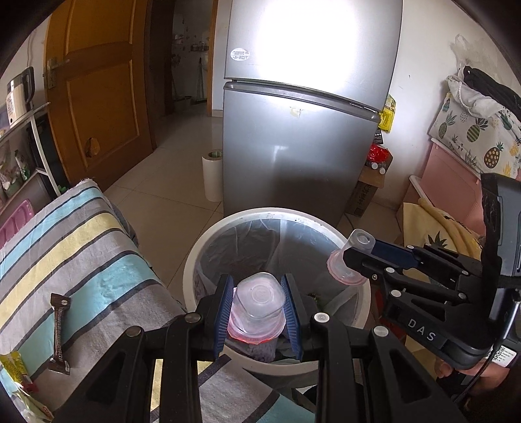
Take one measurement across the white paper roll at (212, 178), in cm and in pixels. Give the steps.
Real size ~ 26.8 cm
Edge pixels: (212, 150), (212, 202)
Apparent size = 202 - 150 = 52 px
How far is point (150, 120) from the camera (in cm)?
126.5
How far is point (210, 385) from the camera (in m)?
0.115
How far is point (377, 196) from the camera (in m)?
1.145
